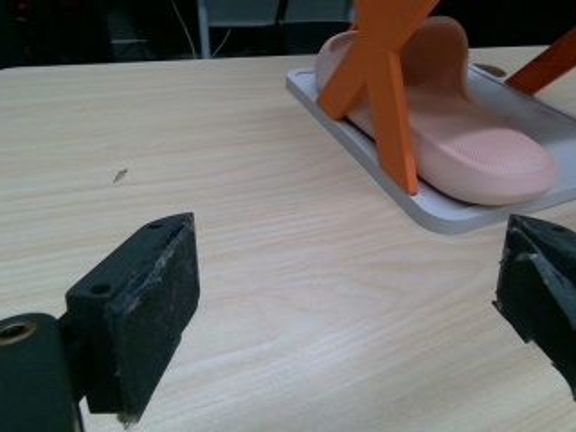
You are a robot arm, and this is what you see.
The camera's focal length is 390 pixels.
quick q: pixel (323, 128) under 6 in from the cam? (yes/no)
No

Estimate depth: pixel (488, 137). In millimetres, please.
Around 248 mm

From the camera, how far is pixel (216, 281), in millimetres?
Around 204 mm

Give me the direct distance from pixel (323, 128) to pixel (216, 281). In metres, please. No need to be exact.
Around 0.18 m

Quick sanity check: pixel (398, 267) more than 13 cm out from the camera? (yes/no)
Yes

